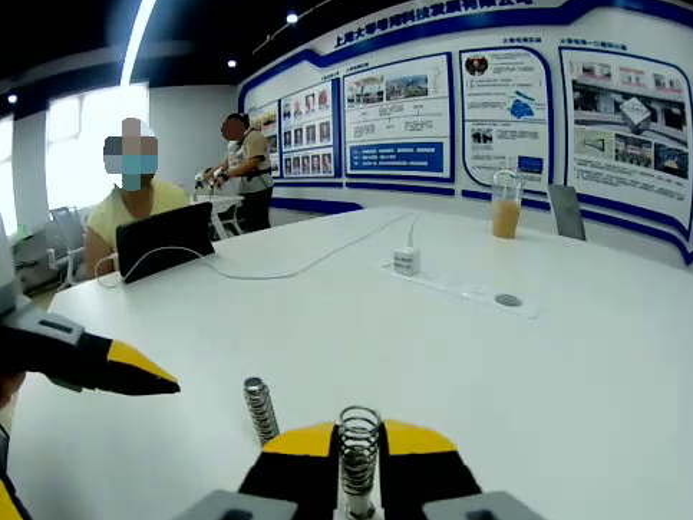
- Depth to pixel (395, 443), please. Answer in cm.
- around 8.2 cm
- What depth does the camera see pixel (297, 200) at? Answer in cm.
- around 371.2 cm
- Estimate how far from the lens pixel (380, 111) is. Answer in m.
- around 2.453 m
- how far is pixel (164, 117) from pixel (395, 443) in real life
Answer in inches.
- around 196.6 in
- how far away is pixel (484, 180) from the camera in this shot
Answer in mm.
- around 1975 mm
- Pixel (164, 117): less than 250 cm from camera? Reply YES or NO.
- NO
